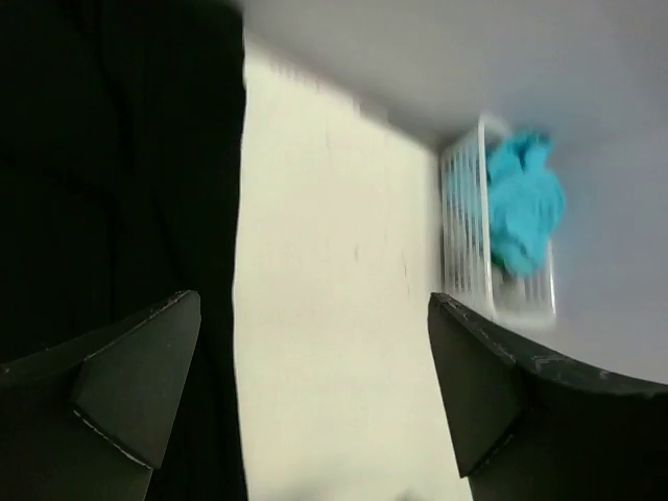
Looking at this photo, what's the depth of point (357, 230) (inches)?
22.5 in.

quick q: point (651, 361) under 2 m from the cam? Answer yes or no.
Yes.

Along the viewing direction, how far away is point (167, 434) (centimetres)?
12.3 cm.

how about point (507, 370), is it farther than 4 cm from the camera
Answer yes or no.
Yes.

